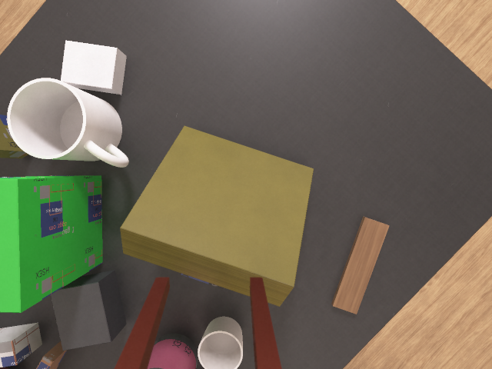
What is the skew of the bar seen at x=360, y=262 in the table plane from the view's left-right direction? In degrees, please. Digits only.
71

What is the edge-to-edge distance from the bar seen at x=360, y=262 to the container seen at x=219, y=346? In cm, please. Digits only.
11

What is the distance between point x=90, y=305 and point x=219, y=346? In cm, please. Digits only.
16

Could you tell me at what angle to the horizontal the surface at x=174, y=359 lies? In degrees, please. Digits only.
90

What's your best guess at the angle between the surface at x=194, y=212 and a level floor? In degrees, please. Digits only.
45

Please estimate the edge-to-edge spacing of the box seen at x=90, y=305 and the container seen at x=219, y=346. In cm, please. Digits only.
10

